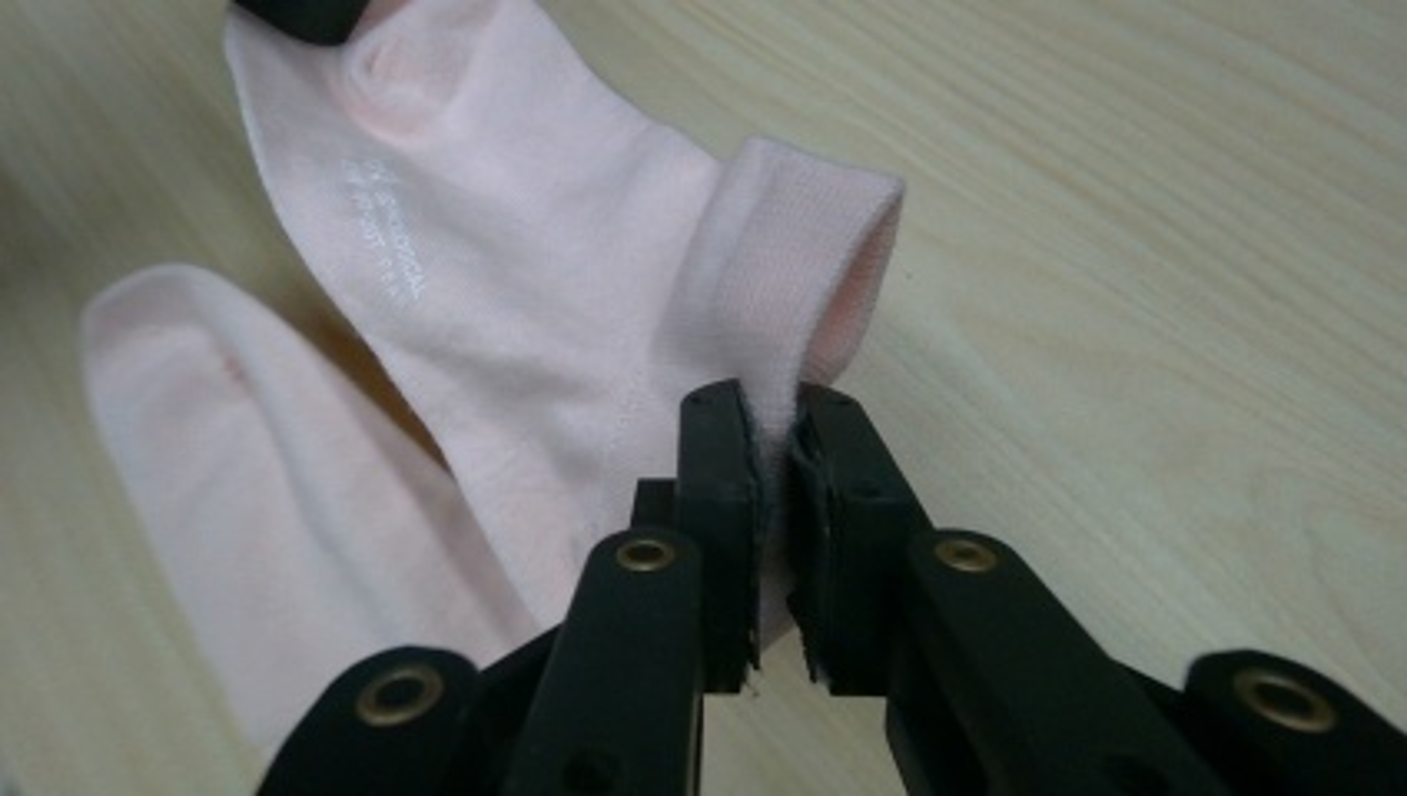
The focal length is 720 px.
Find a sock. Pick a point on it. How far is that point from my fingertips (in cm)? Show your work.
Where the fingertips would meet: at (758, 453), depth ≈ 11.2 cm
Sock: at (330, 565), depth ≈ 18.6 cm
Ahead = object depth − fingertip depth = 18.6 − 11.2 = 7.4 cm
Right of the fingertips ≈ -10.5 cm
Down from the fingertips ≈ 3.5 cm
Straight-line distance = √(ahead² + right² + down²) = √(7.4² + (-10.5)² + 3.5²) = 13.3 cm
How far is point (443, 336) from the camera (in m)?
0.114
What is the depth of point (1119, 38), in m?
0.217
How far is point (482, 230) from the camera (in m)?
0.130
